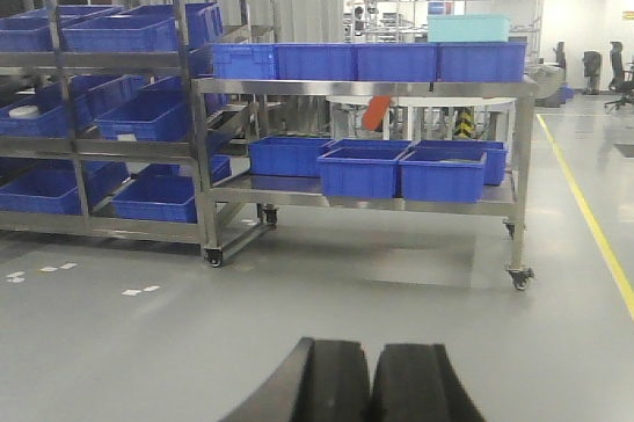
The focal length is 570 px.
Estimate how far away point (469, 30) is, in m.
2.282
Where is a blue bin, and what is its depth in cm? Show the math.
Position in the image: (383, 62)
Edge pixels: (357, 62), (437, 62)
Size in pixels = 437 − 357 = 80 px
Actual size ≈ 30.7 cm
Distance from the camera = focal length × actual size ÷ size in pixels = 570 × 30.7 ÷ 80 = 218.7 cm
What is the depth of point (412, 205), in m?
2.320
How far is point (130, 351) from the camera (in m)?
2.042
